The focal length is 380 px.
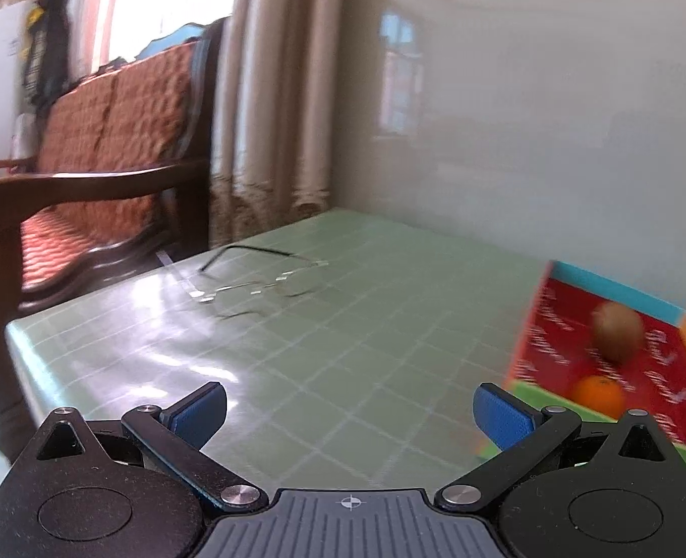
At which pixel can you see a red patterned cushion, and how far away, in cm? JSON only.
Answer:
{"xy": [95, 136], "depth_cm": 91.7}

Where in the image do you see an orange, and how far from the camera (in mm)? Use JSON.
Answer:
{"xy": [597, 395], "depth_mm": 182}

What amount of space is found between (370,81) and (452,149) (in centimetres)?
19.0

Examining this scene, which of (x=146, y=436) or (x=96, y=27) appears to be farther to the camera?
(x=96, y=27)

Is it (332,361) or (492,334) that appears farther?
(492,334)

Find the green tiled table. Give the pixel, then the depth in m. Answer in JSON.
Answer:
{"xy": [327, 309], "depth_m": 0.321}

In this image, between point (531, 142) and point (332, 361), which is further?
point (531, 142)

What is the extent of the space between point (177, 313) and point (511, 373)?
0.824ft

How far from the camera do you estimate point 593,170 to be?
43.2 centimetres

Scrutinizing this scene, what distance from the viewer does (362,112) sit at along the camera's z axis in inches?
24.22

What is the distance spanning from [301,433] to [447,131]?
0.51 m

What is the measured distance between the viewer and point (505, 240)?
0.54m

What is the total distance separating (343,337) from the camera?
283 mm

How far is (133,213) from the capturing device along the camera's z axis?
0.73 meters

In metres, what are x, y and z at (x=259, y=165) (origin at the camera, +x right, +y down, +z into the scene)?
(-0.139, -0.189, 0.599)

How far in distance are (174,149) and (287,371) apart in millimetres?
624

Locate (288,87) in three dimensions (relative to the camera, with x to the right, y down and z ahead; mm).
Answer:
(-94, -330, 586)

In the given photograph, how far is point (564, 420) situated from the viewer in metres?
0.08

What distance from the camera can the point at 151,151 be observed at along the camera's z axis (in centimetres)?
69.7

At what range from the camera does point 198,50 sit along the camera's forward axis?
62.9 cm

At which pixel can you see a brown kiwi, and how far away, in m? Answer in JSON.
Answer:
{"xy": [618, 330], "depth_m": 0.254}
